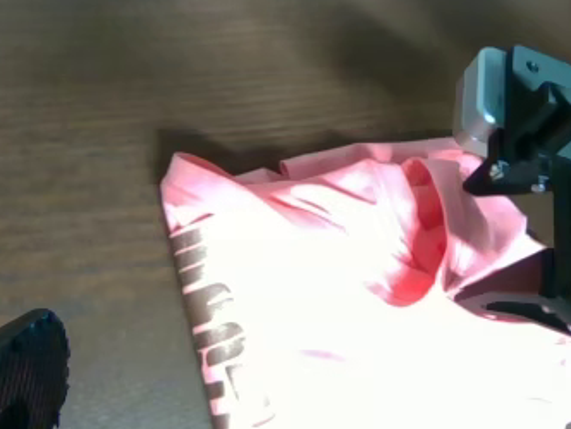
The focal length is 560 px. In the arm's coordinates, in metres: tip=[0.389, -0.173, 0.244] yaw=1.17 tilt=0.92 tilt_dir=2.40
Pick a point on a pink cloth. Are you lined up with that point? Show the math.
Pink cloth: pixel (331, 248)
Going straight down, the gripper lands at: (134, 354)
Offset right in the image ≈ 0.101 m
Offset up in the image ≈ 0.060 m
Image right, in the arm's axes = (cos(yaw), sin(yaw)) = (cos(1.17), sin(1.17)) = (0.390, 0.921)
Image up, in the arm's axes = (-sin(yaw), cos(yaw)) = (-0.921, 0.390)
Move = offset right × image right + offset up × image up = 0.101 × (0.390, 0.921) + 0.060 × (-0.921, 0.390) = (-0.016, 0.116) m
Target = tip + move = (0.389, -0.173) + (-0.016, 0.116) = (0.373, -0.057) m
Length of the move = √((-0.016)² + 0.116²) = 0.117 m
Lined up (within 0.02 m)? 0.117 ≥ 0.02, so no
